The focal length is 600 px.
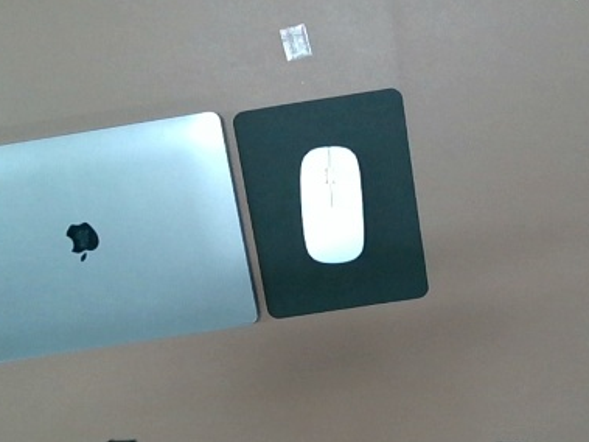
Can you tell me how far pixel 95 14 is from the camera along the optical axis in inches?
23.01

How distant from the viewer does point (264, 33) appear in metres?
0.572

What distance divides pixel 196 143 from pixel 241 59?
0.295ft

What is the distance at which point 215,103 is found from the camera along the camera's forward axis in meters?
0.587

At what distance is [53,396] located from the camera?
651 mm

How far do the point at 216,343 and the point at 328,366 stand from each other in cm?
11.7

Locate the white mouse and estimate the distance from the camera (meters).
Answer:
[331, 204], 0.574 meters

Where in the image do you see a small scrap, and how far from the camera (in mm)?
(297, 42), 570 mm

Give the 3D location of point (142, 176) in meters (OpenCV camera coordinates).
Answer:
(-0.144, -0.042, 0.595)

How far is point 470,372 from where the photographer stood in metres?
0.605

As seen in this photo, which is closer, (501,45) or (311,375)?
(501,45)

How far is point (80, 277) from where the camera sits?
61.9 centimetres

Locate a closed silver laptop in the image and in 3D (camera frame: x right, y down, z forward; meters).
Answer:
[87,240], at (-0.200, 0.019, 0.612)

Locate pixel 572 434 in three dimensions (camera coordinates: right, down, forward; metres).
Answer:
(0.294, 0.226, 0.605)

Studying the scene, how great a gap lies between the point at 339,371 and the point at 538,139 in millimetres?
305

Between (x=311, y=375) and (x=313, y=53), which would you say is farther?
(x=311, y=375)

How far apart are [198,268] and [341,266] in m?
0.141

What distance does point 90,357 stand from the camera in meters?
0.640

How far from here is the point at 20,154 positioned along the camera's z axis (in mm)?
606
